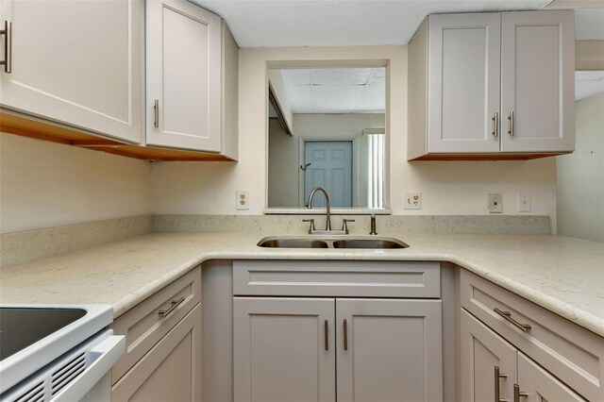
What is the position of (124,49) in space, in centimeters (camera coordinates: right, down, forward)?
(-70, -60, 113)

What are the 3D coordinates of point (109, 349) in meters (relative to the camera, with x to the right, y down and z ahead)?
(-0.39, 0.30, 0.58)

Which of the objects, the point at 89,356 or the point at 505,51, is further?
the point at 505,51

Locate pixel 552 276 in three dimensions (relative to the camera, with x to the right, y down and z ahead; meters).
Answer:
(0.76, 0.23, 0.86)

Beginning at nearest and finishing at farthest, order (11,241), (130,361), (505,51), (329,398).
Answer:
(130,361), (11,241), (329,398), (505,51)

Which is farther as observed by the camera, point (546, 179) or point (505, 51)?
point (546, 179)

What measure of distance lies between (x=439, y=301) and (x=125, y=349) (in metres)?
1.13

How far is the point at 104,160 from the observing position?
4.70 feet

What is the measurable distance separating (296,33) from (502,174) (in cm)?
152

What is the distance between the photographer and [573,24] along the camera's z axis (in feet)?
4.69

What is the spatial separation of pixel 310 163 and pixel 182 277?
3.40m

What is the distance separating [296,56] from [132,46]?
981 mm

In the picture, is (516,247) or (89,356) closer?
(89,356)

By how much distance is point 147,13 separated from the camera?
4.15 feet

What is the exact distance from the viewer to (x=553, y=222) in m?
1.73

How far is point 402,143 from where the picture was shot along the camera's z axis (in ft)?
5.99

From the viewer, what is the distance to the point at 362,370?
1213 mm

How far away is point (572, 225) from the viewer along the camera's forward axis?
3.45 metres

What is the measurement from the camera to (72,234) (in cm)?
121

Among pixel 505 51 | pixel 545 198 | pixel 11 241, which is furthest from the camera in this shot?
pixel 545 198

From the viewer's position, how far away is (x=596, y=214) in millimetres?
3176

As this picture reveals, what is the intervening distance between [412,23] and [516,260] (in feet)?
4.32

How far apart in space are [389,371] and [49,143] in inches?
65.3
